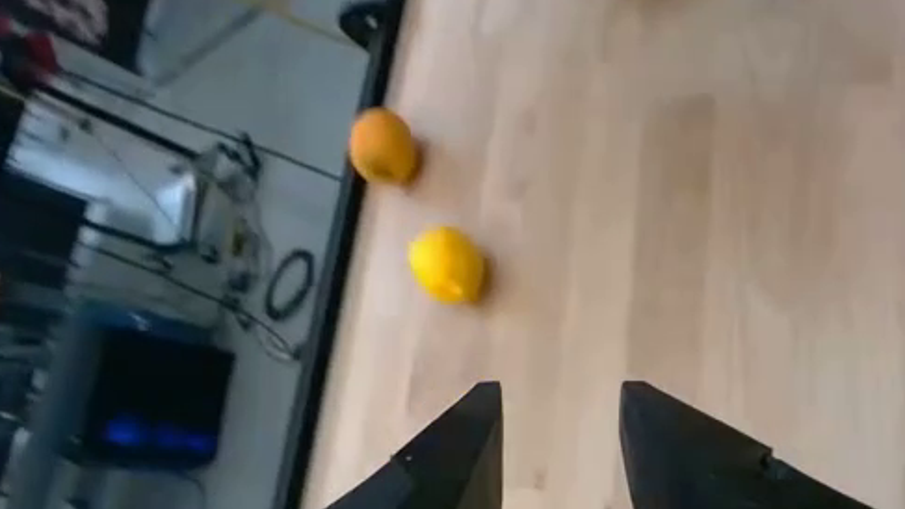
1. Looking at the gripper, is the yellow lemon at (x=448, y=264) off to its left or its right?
left
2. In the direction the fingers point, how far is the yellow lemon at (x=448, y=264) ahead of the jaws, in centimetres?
Around 31.5 cm forward.
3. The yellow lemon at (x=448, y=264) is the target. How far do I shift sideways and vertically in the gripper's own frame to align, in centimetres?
Move 5.1 cm left and 5.6 cm down.
